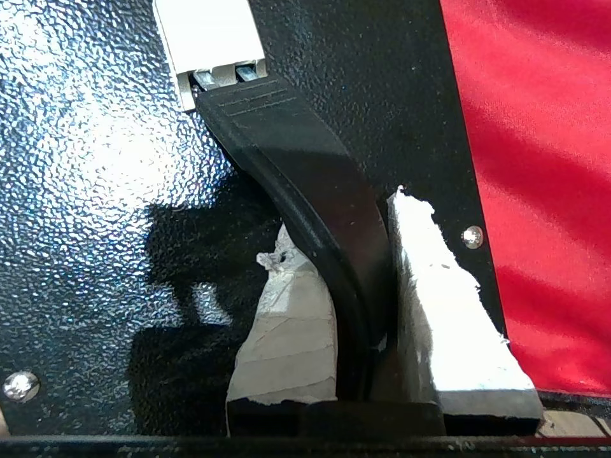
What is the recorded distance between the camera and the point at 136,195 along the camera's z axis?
0.12 meters

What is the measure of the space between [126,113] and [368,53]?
82mm

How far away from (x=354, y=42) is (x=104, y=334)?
12.4 cm

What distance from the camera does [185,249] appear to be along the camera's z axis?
129 millimetres

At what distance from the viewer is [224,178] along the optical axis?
0.13 m

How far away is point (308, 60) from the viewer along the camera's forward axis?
139 mm

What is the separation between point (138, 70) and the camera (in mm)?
123

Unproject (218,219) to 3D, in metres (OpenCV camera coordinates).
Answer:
(-0.027, -0.003, 0.132)

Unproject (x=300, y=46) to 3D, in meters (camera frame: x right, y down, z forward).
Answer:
(-0.001, -0.061, 0.138)

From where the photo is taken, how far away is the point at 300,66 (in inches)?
5.47

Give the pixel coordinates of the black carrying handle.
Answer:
(309, 190)

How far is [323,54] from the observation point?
0.459ft

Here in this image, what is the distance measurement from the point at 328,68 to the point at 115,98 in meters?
0.07

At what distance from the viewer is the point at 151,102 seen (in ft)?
0.41
